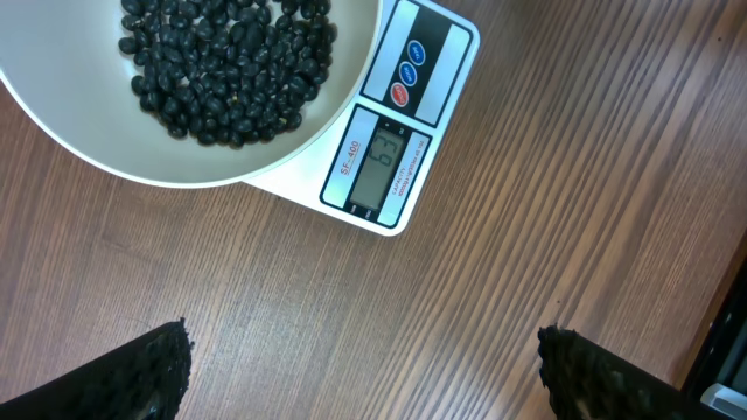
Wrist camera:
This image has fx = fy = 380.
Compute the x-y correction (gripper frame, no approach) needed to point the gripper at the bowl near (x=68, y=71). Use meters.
It's 0.150 m to the left and 0.053 m up.
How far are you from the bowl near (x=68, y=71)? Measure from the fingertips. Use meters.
The gap is 0.201 m.
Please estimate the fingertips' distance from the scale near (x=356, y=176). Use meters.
I estimate 0.165 m.
